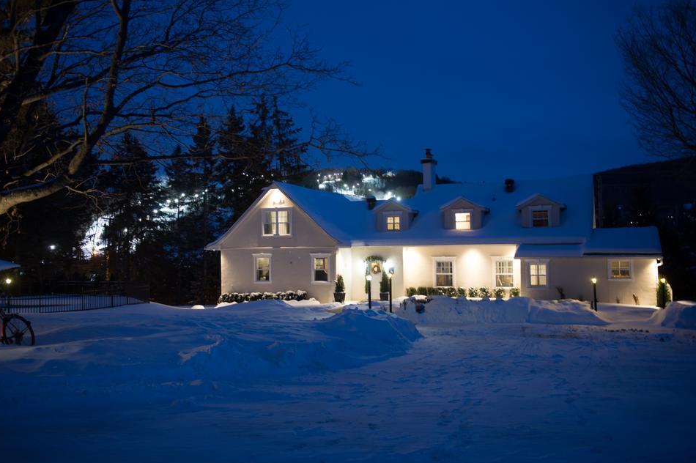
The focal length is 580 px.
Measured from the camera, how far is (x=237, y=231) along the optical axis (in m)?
31.8

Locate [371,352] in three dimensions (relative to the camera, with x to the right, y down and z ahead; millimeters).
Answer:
(550, 2781, 13441)

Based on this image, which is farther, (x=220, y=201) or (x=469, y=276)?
(x=220, y=201)

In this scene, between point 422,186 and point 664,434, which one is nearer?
point 664,434

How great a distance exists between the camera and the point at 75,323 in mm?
15755

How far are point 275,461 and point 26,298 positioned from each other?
23805 millimetres

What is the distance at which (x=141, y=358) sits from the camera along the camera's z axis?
10.2 meters

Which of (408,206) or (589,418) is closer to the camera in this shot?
(589,418)

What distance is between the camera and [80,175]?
12055 mm

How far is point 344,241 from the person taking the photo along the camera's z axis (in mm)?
29429

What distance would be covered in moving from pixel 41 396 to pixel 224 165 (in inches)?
417

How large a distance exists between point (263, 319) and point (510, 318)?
28.9 ft

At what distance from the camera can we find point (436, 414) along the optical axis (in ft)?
25.9

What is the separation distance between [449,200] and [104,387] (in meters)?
26.1

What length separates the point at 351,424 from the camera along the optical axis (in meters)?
7.39

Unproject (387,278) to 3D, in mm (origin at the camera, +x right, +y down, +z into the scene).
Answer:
(2013, 2387, 29869)

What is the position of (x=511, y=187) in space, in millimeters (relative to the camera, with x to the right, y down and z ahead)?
(9049, -2452, 32127)

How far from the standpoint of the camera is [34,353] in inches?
392

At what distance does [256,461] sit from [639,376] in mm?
7847

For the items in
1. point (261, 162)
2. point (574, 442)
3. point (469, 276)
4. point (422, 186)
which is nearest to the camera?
point (574, 442)

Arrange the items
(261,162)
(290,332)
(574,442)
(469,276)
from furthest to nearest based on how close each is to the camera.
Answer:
(469,276)
(290,332)
(261,162)
(574,442)

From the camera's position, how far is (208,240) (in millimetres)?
46347

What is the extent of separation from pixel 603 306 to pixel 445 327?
8.80 metres
